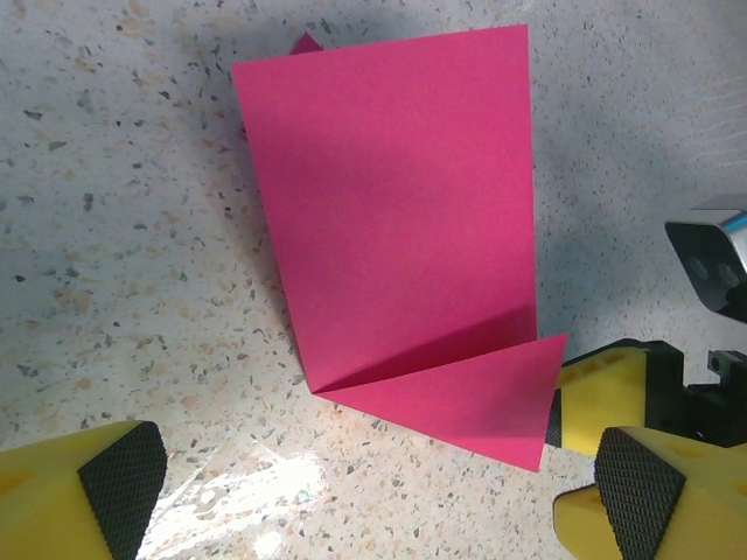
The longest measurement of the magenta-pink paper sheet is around 0.131 m.
